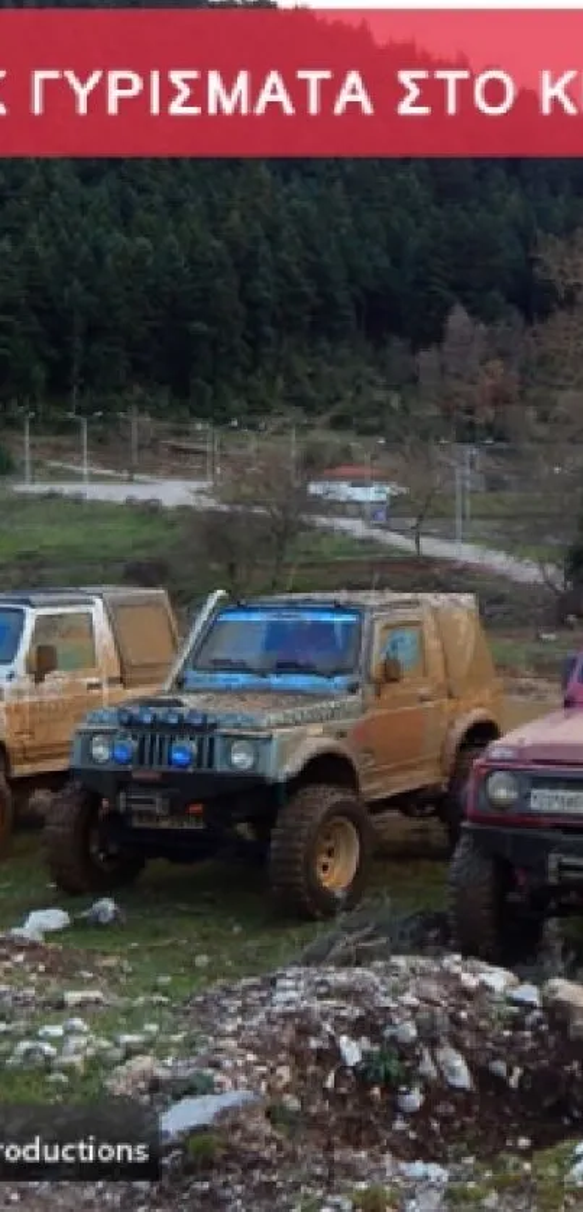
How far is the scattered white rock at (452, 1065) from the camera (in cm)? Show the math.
Edge pixels: (444, 1044), (467, 1091)
Actual span ≈ 18.0 cm
Apparent span = √((467 - 444)² + (1091 - 1044)²) = 52 px
Focal length ≈ 1740 px
Depth = focal length · actual span / apparent span = 1740 · 18.0 / 52 = 602.3 cm
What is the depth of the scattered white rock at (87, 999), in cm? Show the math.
Edge pixels: (62, 999), (105, 997)
Actual span ≈ 17.6 cm
Apparent span = √((105 - 62)² + (999 - 997)²) = 43 px
Depth = focal length · actual span / apparent span = 1740 · 17.6 / 43 = 712.2 cm
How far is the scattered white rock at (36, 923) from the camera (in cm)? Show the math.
Edge pixels: (13, 937), (67, 911)
Actual span ≈ 31.5 cm
Apparent span = √((67 - 13)² + (937 - 911)²) = 60 px
Depth = focal length · actual span / apparent span = 1740 · 31.5 / 60 = 913.5 cm
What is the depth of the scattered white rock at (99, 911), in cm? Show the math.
Edge pixels: (78, 915), (120, 915)
Actual span ≈ 22.4 cm
Apparent span = 120 - 78 = 42 px
Depth = focal length · actual span / apparent span = 1740 · 22.4 / 42 = 928.0 cm
